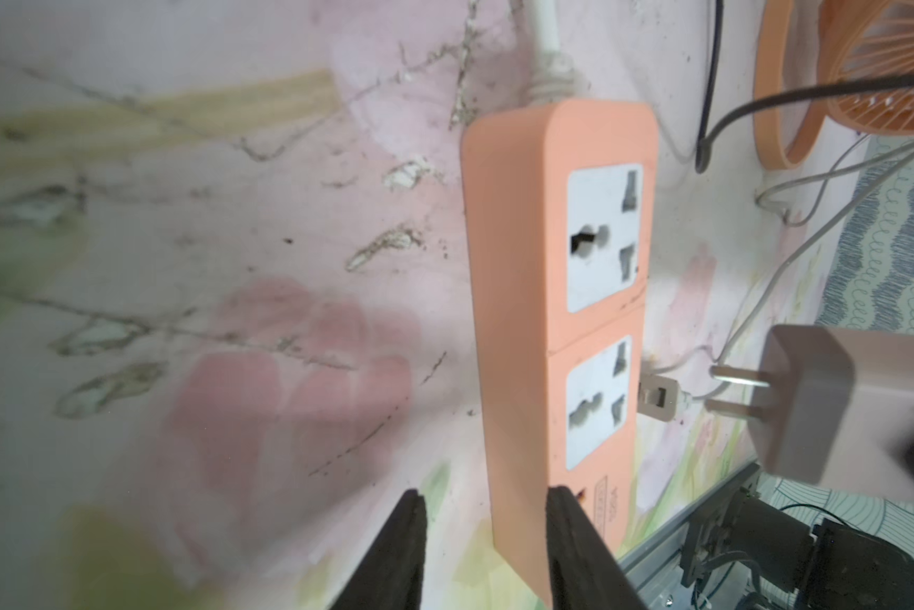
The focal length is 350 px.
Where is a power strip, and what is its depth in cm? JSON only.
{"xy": [514, 285], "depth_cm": 9.4}
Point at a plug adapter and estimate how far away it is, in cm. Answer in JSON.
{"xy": [842, 406], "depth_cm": 9.3}
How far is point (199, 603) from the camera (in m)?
0.081
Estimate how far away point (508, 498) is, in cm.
12.5
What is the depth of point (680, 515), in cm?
30.2
